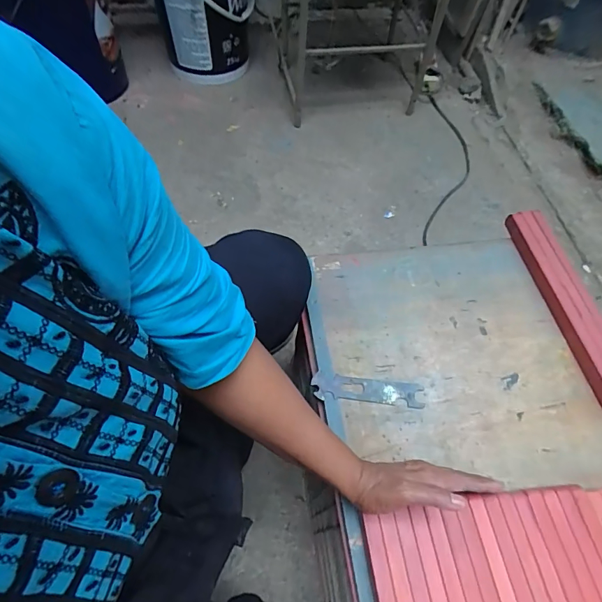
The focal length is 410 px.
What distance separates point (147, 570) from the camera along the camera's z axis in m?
0.350

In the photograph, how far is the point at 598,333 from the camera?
1.706 feet

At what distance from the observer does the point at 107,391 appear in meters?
0.212

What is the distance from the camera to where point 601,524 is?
419mm

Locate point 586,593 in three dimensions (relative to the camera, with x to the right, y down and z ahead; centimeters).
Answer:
(27.7, 28.3, 39.4)

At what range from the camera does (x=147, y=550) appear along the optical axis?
35.5 centimetres

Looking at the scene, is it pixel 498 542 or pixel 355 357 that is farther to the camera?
pixel 355 357

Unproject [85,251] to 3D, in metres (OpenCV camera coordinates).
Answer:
(-0.101, -0.023, 0.191)

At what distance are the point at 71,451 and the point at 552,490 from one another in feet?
1.537

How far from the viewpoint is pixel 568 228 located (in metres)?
1.093

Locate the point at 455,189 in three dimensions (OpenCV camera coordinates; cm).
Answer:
(43.5, -31.3, 114.1)

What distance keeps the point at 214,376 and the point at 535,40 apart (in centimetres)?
181.4

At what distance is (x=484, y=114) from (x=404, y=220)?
55.1cm

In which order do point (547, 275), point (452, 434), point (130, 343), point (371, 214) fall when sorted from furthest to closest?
point (371, 214) → point (547, 275) → point (452, 434) → point (130, 343)

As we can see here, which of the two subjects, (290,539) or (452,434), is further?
(290,539)

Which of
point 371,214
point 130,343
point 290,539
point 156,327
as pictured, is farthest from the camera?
point 371,214

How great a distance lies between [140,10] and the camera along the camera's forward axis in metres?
1.316

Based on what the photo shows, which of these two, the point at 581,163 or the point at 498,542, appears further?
the point at 581,163

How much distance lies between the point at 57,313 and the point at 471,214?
109.6 cm

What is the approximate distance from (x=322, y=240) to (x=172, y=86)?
29.18 inches

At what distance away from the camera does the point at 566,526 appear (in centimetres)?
42.0

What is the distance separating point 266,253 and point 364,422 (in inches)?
9.16

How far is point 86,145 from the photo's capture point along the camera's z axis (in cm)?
18.6
